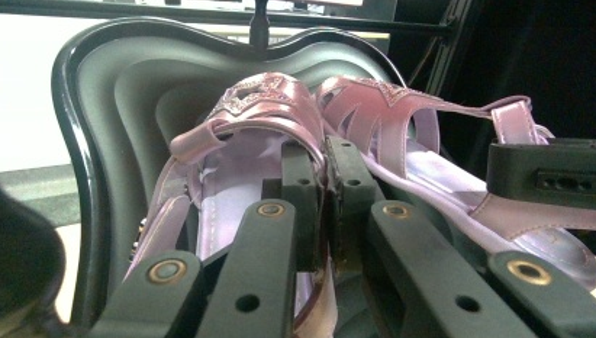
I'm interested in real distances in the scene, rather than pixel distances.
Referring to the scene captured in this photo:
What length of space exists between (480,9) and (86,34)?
1.37 metres

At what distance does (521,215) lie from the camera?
142 mm

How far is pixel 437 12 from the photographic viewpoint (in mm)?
1292

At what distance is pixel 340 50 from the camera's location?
12.06 inches

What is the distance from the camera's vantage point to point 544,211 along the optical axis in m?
0.14

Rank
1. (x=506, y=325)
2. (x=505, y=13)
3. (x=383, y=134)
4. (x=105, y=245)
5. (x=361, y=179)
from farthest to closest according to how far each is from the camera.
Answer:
(x=505, y=13) > (x=383, y=134) > (x=105, y=245) > (x=361, y=179) > (x=506, y=325)

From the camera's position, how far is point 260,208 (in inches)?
3.13

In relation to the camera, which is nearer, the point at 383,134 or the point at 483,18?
the point at 383,134

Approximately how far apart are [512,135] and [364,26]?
3.759 ft

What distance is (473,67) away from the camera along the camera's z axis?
1242 millimetres

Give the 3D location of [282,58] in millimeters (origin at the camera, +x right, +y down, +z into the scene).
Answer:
(-14, -95, 272)

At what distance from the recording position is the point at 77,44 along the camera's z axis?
203 millimetres

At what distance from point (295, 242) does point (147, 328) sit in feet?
0.10

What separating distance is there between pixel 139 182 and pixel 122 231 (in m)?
0.03

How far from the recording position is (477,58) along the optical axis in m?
1.22

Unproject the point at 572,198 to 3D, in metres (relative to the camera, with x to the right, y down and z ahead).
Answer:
(0.109, 0.012, 0.125)

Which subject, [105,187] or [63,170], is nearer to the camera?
[105,187]

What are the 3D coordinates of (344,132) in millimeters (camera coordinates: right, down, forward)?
(28, -22, 189)

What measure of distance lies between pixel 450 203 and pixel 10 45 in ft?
4.76

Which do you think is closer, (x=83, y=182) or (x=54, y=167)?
(x=83, y=182)

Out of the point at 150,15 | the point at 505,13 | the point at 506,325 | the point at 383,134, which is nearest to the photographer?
the point at 506,325

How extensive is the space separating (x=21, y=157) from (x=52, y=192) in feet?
0.62

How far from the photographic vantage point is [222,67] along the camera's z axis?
24.1 centimetres
